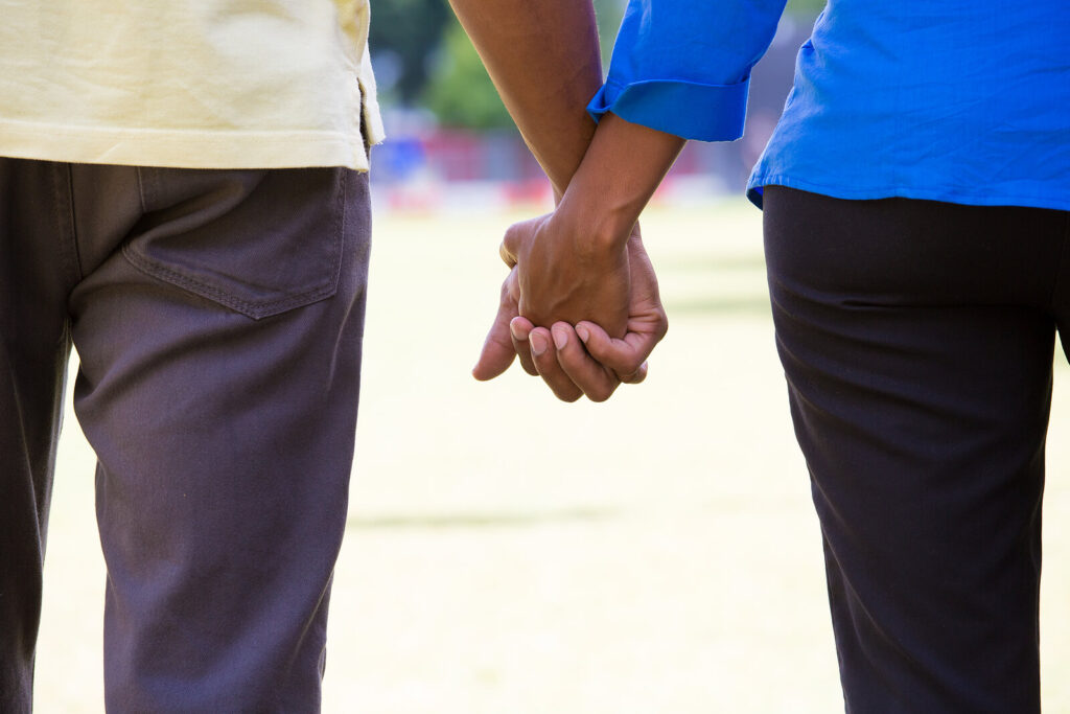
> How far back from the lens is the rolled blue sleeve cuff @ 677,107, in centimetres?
About 155.3 cm
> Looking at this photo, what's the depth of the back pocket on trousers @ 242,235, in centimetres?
About 139.1 cm
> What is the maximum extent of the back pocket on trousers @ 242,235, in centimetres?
About 14.0 cm
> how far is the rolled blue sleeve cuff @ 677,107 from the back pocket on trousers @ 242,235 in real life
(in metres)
About 0.365 m
